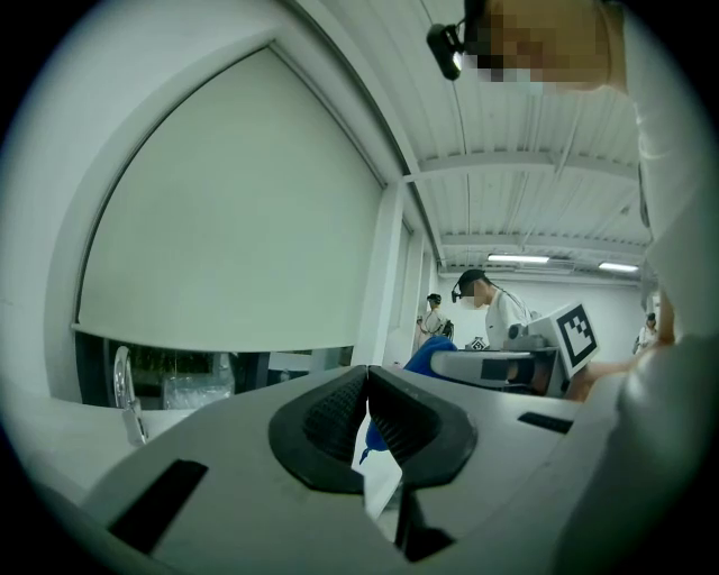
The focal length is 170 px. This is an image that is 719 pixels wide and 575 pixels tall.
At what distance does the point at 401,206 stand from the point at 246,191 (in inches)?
56.05

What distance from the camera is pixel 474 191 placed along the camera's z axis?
5.556ft

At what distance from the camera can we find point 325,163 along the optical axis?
92.2 cm

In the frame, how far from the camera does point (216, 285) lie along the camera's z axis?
500mm

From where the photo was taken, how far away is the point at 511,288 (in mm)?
3042

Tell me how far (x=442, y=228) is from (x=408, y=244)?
838mm

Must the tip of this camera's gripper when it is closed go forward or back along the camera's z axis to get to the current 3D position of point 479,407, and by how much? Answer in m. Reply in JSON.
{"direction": "back", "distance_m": 0.055}

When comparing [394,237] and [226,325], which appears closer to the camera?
[226,325]

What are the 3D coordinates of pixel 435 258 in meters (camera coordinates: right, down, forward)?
(1.494, -0.551, 3.378)

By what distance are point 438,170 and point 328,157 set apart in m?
1.096

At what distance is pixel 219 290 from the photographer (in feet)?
1.682

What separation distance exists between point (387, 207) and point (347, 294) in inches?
37.40

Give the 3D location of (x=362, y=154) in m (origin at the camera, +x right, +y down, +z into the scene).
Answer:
(-0.012, -1.111, 1.235)

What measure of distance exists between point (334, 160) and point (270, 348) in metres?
1.192

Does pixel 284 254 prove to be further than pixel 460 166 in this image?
No

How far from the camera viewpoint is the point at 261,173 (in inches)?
23.59

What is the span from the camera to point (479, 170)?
1241 mm

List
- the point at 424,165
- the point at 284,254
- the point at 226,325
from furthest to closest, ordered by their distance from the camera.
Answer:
1. the point at 424,165
2. the point at 284,254
3. the point at 226,325

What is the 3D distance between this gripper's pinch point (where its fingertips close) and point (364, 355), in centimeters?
130.8

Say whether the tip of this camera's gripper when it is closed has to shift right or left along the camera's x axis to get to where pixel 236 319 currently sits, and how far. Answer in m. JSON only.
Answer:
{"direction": "left", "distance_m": 0.505}

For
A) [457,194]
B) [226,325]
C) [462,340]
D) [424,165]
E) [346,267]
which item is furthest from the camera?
[462,340]

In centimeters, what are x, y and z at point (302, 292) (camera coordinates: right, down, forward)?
(-31.9, 3.9, 86.1)

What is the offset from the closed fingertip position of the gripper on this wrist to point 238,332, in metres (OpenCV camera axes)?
(-0.504, 0.137, 0.464)

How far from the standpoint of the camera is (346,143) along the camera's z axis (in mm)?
1078

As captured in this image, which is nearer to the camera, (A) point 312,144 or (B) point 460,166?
(A) point 312,144

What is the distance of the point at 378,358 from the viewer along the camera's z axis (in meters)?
1.342

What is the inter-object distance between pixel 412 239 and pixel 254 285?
2.189m
